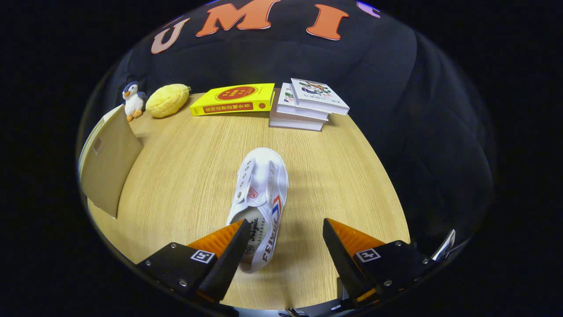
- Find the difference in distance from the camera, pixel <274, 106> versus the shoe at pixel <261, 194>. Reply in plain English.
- Close to 227 millimetres.
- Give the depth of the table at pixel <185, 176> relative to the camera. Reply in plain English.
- The camera is 251 millimetres from the table at pixel <185, 176>.
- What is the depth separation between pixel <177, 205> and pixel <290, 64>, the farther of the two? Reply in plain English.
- 290 millimetres.
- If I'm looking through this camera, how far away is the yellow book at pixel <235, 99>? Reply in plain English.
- It's roughly 369 millimetres from the lens.
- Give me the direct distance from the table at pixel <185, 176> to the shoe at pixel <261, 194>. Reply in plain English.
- That's roughly 199 millimetres.
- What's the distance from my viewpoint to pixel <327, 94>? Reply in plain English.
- Pixel <327, 94> sits about 412 millimetres away.
